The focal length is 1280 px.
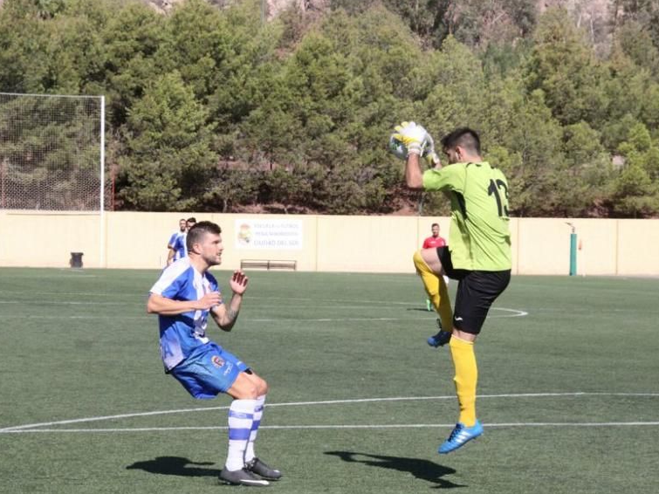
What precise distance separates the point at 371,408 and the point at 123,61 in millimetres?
54952

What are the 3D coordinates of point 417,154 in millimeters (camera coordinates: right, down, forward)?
(637, -672, 9255)

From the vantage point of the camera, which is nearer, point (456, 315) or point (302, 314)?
point (456, 315)

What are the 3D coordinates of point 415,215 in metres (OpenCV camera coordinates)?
(4.55, -1.69, 68.12)

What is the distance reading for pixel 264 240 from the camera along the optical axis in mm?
54119

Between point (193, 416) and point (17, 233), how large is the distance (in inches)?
1536

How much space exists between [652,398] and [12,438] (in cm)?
718

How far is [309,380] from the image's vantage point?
15.7 m

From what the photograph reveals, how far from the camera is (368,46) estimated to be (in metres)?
73.1

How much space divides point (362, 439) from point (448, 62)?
64449mm

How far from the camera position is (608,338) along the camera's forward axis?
75.3 ft

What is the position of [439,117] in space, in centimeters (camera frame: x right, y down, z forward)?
(577, -680, 6725)

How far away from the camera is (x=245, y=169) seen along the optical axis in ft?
212

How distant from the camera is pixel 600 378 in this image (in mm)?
16397

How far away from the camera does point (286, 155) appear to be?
6433 centimetres

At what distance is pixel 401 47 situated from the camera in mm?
71511

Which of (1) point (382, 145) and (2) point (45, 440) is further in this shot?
(1) point (382, 145)

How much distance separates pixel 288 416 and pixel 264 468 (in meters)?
3.49

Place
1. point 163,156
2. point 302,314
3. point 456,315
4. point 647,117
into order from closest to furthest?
point 456,315 < point 302,314 < point 163,156 < point 647,117

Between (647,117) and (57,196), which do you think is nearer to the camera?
(57,196)

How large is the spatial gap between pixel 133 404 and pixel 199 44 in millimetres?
54536

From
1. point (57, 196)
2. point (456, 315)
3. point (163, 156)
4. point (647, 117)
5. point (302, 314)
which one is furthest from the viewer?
point (647, 117)

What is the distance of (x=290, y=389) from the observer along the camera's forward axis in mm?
14674
